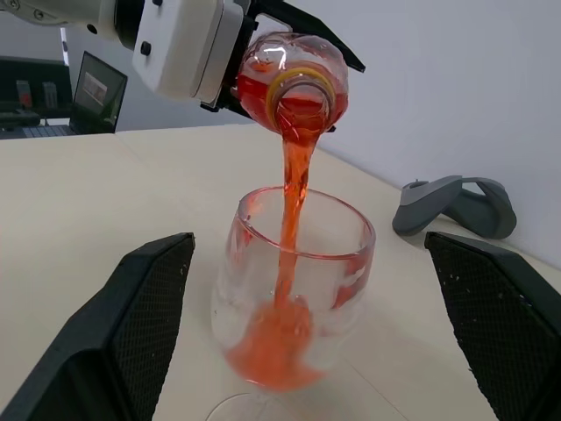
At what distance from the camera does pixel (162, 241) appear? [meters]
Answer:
approximately 0.088 m
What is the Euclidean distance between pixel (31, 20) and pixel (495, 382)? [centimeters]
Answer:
approximately 25.6 cm
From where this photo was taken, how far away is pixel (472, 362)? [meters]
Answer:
approximately 0.082 m
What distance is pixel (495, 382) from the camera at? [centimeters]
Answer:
approximately 7.2 cm
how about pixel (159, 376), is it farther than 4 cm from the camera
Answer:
yes
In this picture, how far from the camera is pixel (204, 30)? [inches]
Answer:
approximately 5.6 in
